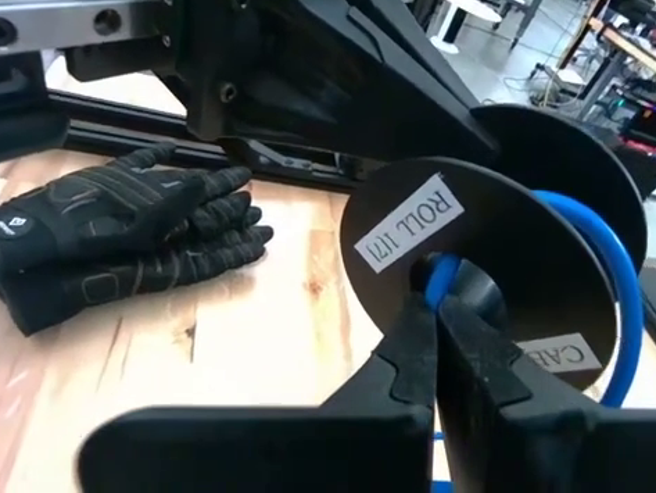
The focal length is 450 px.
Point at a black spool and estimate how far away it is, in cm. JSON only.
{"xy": [508, 234], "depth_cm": 9.2}
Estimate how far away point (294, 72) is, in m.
0.121
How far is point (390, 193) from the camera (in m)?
0.105
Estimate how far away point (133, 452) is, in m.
0.035
